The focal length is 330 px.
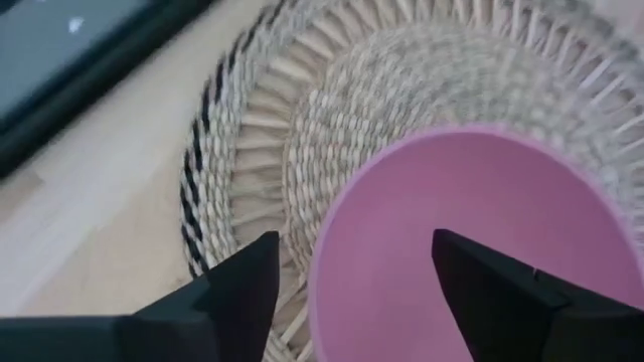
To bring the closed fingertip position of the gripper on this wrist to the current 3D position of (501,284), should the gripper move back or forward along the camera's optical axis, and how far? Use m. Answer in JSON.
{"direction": "back", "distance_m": 0.039}

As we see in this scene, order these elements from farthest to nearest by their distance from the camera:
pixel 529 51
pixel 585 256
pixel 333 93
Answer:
pixel 529 51, pixel 333 93, pixel 585 256

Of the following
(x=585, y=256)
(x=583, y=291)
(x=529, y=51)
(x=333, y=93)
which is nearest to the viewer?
(x=583, y=291)

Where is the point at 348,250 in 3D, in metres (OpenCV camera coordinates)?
(0.013, 0.037, 0.180)

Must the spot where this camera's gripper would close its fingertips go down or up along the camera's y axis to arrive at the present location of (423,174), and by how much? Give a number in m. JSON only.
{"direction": "up", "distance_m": 0.024}

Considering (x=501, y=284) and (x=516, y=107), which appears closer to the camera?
(x=501, y=284)

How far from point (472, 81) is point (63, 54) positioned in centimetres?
28.3

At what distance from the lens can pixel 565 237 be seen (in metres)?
0.17

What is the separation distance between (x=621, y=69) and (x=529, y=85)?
0.271 feet

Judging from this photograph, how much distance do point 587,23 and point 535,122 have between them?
10.6 cm

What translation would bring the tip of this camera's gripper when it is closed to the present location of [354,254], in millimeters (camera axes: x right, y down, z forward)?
(6, 21, 72)

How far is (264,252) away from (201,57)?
19.1cm

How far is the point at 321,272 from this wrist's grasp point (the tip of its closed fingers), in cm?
4.5

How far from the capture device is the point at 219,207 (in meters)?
0.20

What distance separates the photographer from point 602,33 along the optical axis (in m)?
0.26

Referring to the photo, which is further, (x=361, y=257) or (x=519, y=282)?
(x=361, y=257)

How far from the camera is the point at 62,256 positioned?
0.639ft

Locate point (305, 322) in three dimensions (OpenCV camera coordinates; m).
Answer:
(-0.012, 0.084, 0.196)

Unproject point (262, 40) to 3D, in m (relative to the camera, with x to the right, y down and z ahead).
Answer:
(-0.045, -0.103, 0.233)

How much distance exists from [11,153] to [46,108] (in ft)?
0.11

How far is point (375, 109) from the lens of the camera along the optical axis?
0.754ft

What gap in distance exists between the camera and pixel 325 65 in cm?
23.5

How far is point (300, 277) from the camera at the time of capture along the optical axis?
201mm

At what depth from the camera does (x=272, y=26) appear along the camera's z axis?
0.24 meters

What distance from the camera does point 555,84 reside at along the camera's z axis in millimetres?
247

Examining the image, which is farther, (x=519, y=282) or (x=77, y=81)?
(x=77, y=81)
